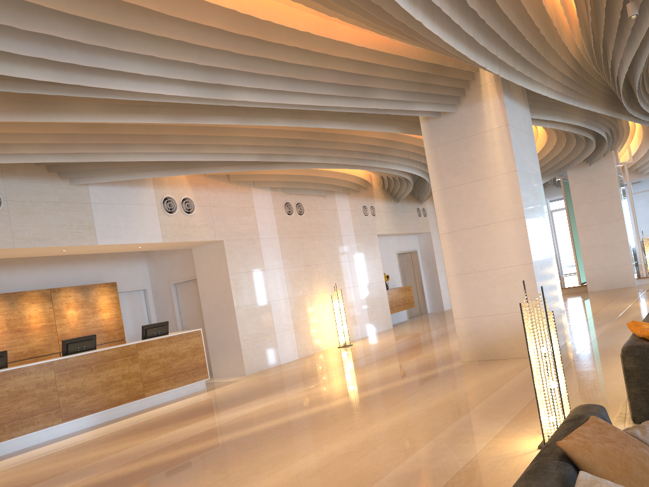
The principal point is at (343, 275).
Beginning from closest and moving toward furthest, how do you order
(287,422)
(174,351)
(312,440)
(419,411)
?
(312,440), (419,411), (287,422), (174,351)

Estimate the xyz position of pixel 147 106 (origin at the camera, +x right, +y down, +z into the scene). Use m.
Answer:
(-2.15, -1.85, 6.14)

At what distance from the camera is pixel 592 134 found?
38.4 feet

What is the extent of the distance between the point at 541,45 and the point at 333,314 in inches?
306

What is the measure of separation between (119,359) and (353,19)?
5.92 metres

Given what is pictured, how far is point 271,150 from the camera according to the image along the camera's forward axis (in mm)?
8731

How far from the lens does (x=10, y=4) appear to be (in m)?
4.14

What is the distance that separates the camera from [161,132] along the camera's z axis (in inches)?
292

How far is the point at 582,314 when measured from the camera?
37.1ft

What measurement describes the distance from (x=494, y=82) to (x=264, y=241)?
5.77 metres

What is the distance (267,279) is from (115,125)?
5010mm

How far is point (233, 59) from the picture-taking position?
5563 mm

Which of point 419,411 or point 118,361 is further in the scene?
point 118,361

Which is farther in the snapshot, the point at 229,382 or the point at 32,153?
the point at 229,382

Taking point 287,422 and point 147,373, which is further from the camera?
point 147,373

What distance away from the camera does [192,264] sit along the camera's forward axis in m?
11.5

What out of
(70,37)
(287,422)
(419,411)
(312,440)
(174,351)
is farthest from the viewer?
(174,351)

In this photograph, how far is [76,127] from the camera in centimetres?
685

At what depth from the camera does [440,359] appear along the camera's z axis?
8718 mm

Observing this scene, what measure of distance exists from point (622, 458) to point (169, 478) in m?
3.86

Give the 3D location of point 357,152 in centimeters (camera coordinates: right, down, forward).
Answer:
(24, -221, 1008)

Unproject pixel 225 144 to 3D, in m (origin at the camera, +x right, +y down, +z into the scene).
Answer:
(-1.73, -1.92, 8.25)

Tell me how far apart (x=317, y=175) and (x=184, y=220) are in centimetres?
349
